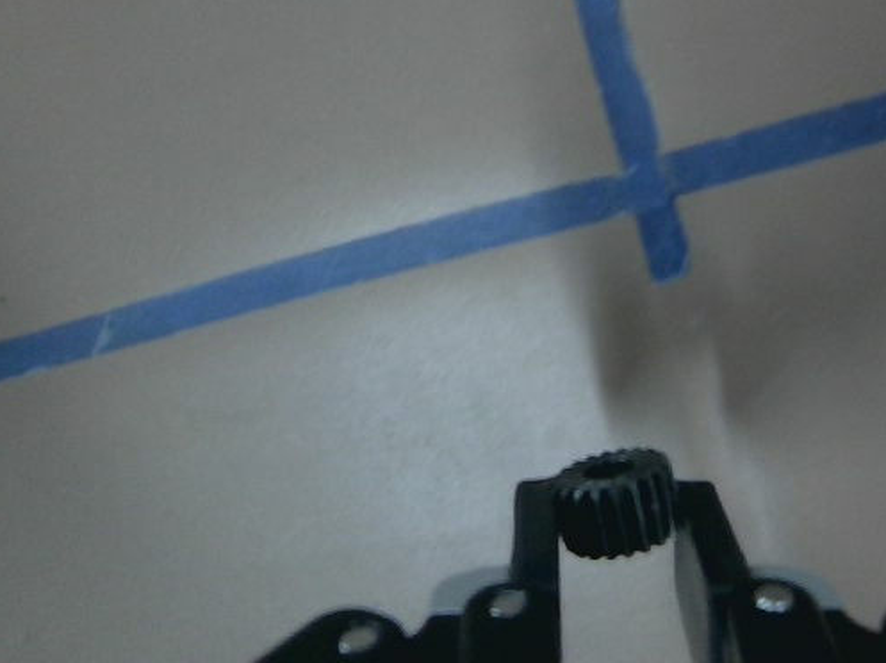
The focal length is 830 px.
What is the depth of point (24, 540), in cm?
21.6
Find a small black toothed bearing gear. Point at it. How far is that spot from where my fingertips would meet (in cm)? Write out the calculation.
Where the fingertips would meet: at (615, 533), depth: about 16.0 cm
Small black toothed bearing gear: at (615, 494), depth: about 14.1 cm
Forward = object depth - fingertip depth = 14.1 - 16.0 = -1.9 cm
Right of the fingertips: about -0.1 cm
Down from the fingertips: about -1.4 cm
Total distance = sqrt(forward^2 + right^2 + down^2) = sqrt((-1.9)^2 + (-0.1)^2 + (-1.4)^2) = 2.4 cm
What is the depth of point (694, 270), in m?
0.182
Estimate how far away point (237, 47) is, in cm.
19.1
